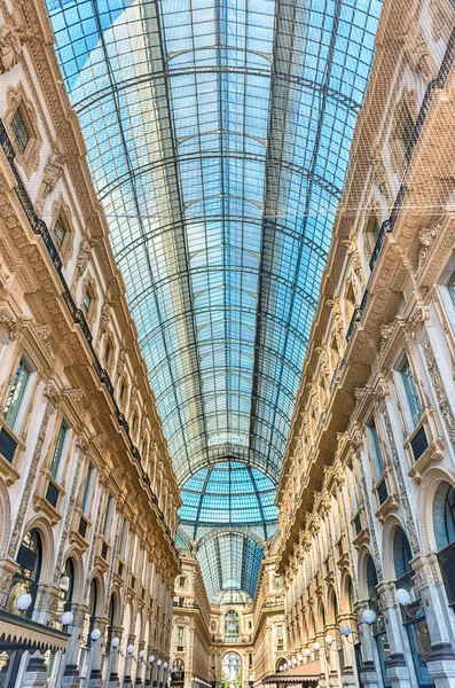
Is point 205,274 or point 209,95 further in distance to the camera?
point 205,274

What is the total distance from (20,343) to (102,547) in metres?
13.0

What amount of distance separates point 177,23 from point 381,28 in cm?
1358

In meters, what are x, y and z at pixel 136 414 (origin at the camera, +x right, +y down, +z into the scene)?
(-6.04, 4.70, 33.59)

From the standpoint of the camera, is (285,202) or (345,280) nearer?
(345,280)

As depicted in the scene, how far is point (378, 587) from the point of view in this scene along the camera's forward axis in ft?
57.7

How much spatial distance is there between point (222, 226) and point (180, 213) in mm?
4354

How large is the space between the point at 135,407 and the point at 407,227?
895 inches

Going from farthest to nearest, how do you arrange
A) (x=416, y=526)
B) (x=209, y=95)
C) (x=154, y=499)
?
(x=154, y=499) → (x=209, y=95) → (x=416, y=526)

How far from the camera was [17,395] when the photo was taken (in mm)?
15953

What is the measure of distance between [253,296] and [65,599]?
106 feet

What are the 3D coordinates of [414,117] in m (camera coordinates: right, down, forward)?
(5.87, -7.12, 15.84)

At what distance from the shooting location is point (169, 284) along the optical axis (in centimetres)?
4328

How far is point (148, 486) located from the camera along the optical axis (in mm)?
33750

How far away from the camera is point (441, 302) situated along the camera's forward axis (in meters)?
13.5

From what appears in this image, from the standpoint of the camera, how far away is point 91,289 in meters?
23.8

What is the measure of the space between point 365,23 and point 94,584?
91.2 ft

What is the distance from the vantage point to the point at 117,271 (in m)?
26.5

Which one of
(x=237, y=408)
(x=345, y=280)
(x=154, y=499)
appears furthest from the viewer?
(x=237, y=408)

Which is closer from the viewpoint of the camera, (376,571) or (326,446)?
(376,571)

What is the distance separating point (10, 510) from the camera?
47.4ft

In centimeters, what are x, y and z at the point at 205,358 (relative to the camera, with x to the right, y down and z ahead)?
(-246, 162, 5684)

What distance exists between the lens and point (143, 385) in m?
34.6
